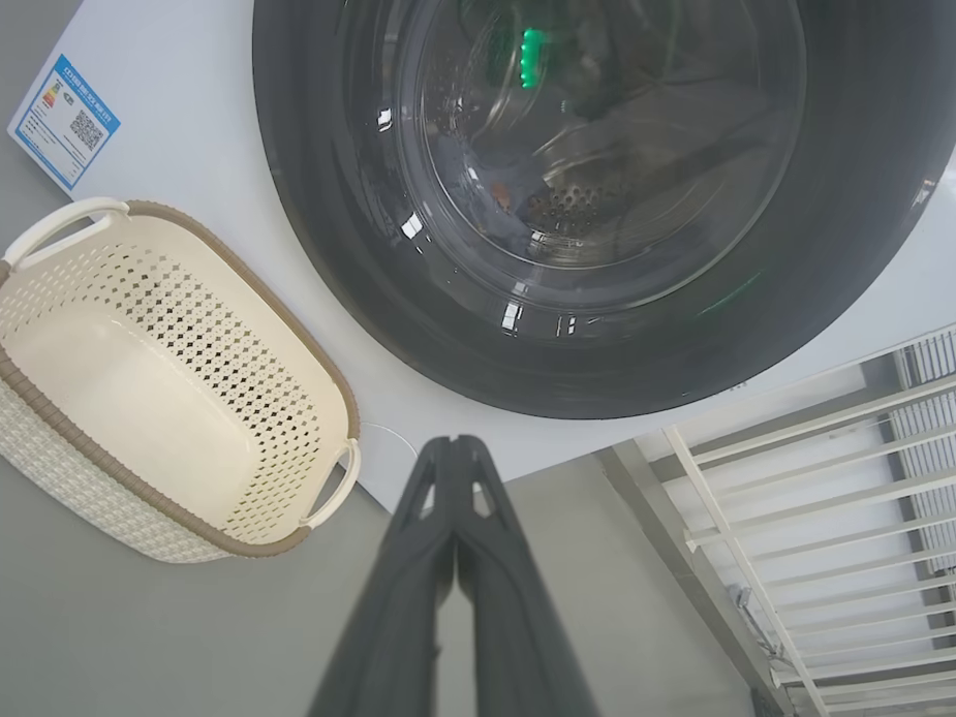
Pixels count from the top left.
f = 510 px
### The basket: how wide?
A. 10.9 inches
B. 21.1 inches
A

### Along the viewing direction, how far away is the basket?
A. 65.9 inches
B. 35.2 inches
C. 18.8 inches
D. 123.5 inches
C

